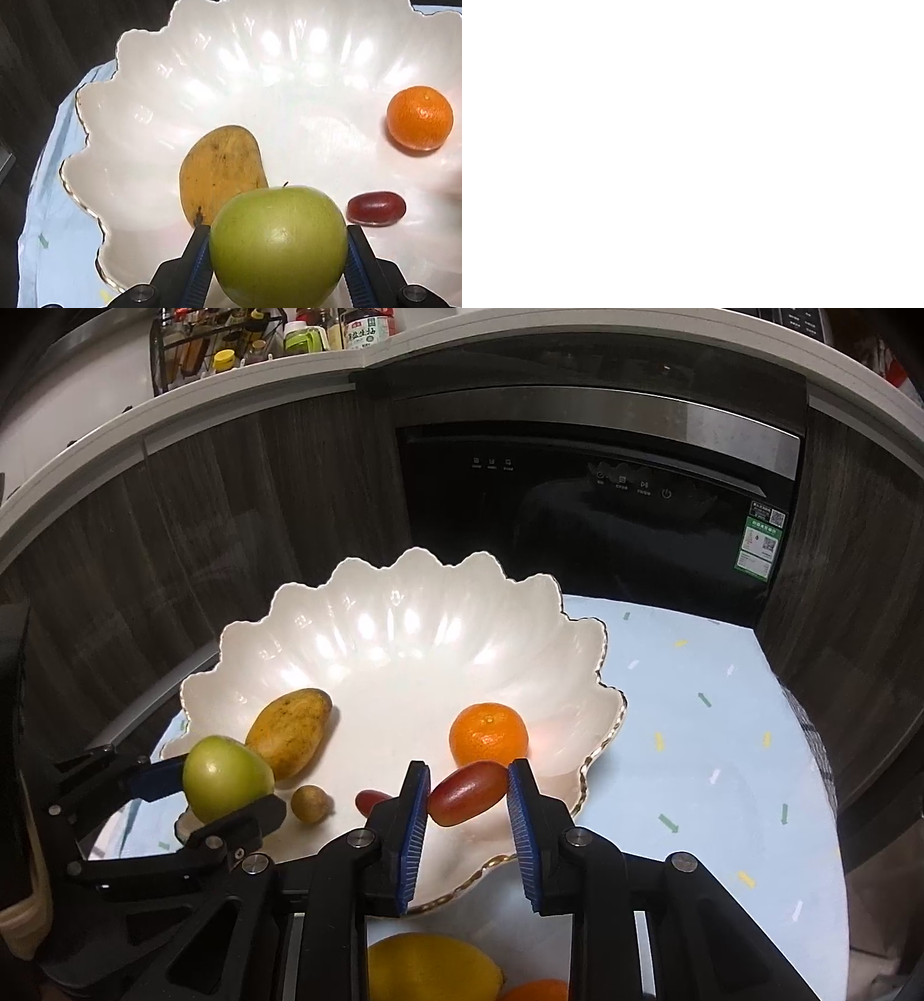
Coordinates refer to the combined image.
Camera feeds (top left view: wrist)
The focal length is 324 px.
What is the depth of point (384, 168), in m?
0.201
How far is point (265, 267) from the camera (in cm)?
8.6
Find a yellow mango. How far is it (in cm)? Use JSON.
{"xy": [219, 169], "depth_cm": 16.3}
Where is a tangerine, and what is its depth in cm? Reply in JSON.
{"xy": [419, 119], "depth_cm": 18.5}
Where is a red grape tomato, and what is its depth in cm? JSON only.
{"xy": [375, 208], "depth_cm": 16.7}
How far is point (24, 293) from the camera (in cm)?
14.8
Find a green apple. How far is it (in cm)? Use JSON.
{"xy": [279, 251], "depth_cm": 8.7}
